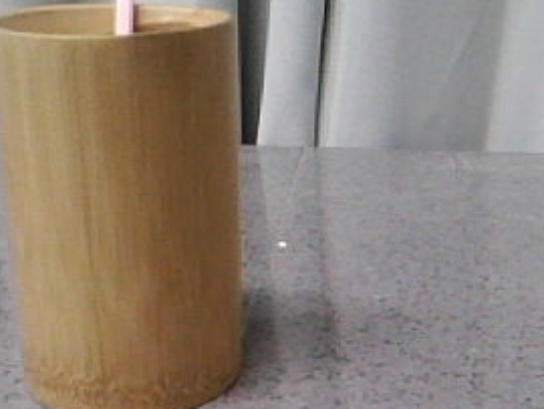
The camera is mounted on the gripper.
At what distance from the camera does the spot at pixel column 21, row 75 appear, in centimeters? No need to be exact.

30 centimeters

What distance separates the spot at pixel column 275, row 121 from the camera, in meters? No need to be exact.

0.69 meters

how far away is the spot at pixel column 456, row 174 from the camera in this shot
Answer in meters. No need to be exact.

0.62 meters

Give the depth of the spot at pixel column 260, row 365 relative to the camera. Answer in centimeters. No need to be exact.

37 centimeters

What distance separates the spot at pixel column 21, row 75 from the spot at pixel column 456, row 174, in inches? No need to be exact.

15 inches

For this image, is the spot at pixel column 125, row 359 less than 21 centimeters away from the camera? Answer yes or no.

no

